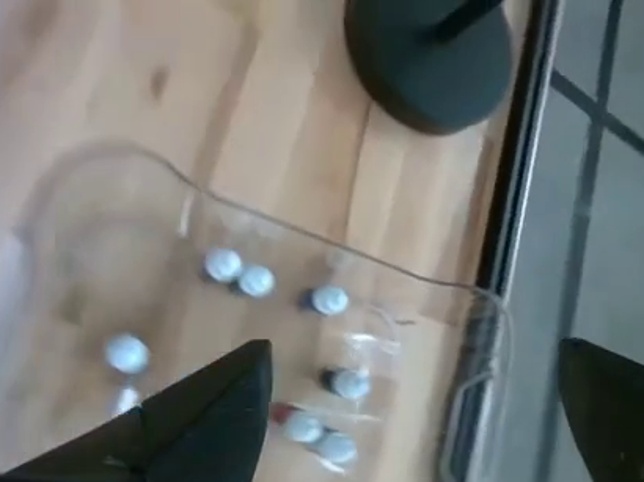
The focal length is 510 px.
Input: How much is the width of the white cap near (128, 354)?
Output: 2.0 cm.
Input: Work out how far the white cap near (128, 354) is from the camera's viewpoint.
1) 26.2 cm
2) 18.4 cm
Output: 1) 26.2 cm
